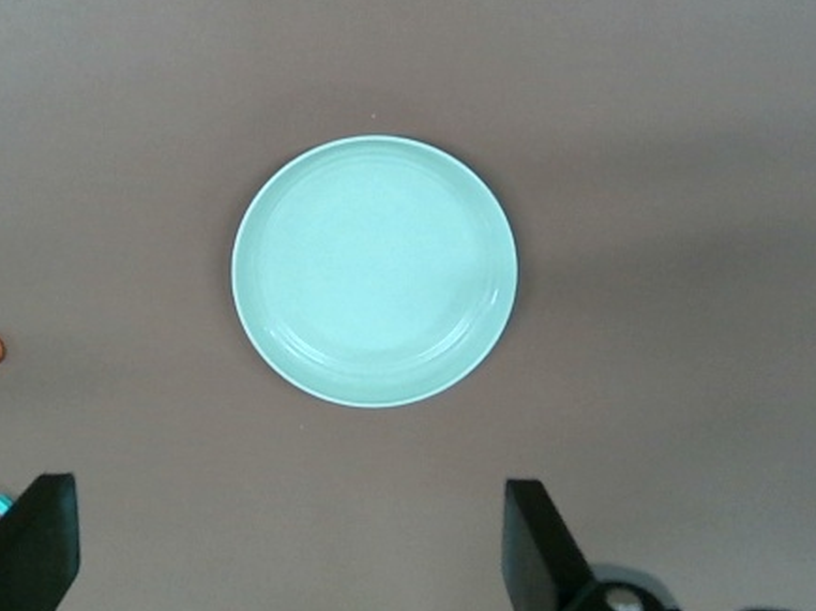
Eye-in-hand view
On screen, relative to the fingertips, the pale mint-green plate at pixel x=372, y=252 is higher.
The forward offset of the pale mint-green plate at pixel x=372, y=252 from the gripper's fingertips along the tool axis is 36.1 cm.
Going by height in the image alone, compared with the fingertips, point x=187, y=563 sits lower.
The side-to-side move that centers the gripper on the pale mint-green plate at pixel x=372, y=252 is 3.3 cm to the right.
